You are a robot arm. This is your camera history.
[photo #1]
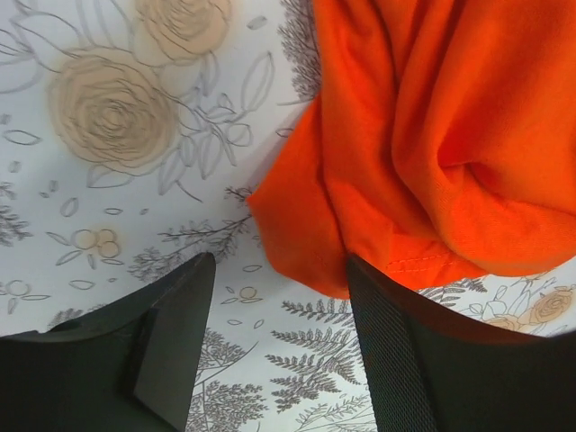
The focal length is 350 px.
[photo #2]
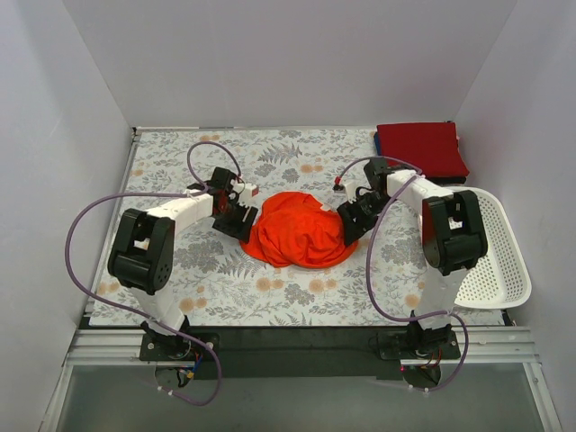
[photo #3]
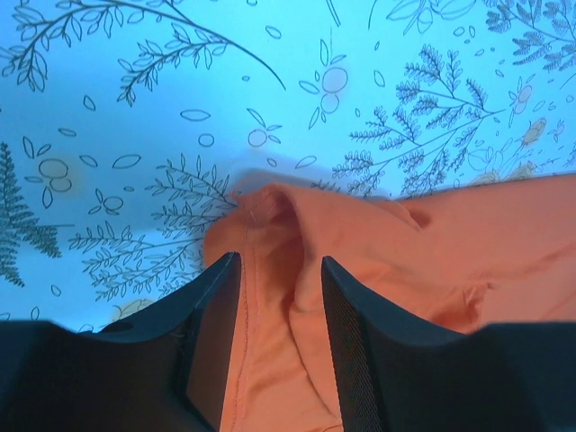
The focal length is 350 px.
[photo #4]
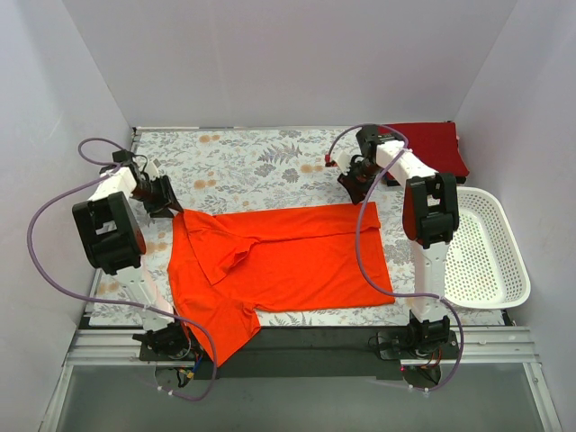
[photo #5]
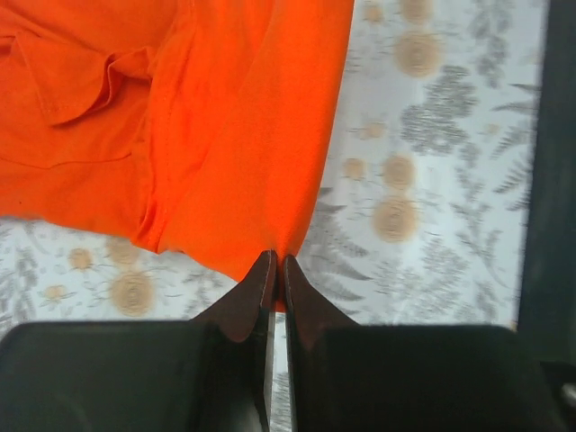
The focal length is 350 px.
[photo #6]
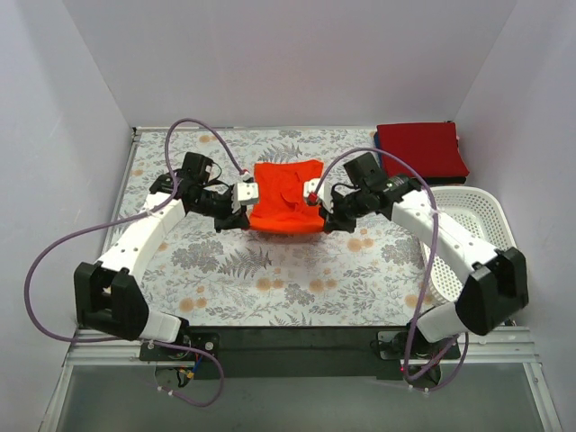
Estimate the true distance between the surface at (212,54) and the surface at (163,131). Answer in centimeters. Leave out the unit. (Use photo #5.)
7
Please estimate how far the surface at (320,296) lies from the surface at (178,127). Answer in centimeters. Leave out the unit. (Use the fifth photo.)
22
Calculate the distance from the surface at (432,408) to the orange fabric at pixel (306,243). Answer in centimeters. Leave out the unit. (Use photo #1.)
8
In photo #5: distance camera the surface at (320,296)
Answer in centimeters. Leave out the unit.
10
